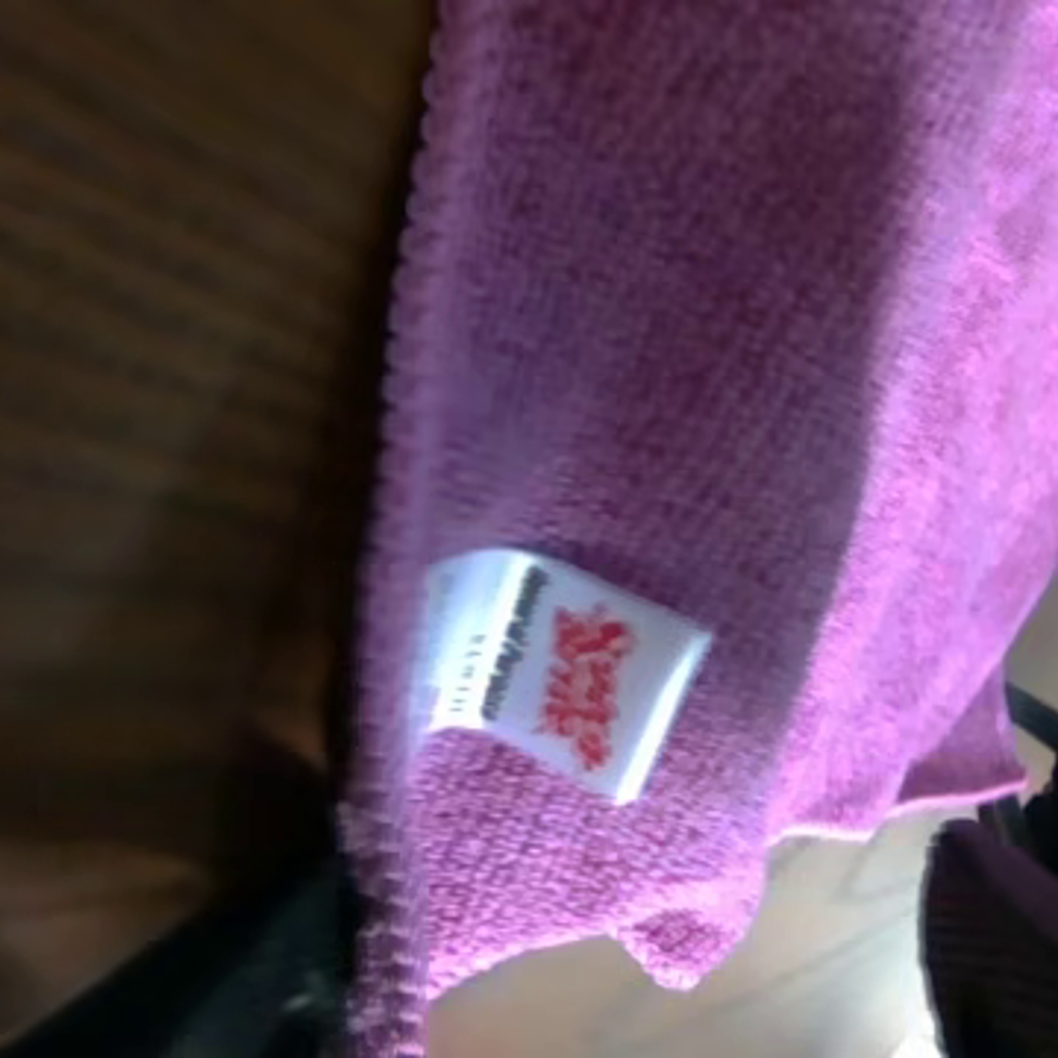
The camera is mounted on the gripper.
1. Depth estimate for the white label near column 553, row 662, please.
Around 9.9 centimeters
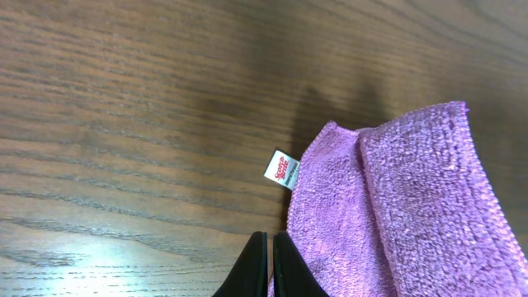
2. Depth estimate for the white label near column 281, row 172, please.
Around 19.2 centimeters
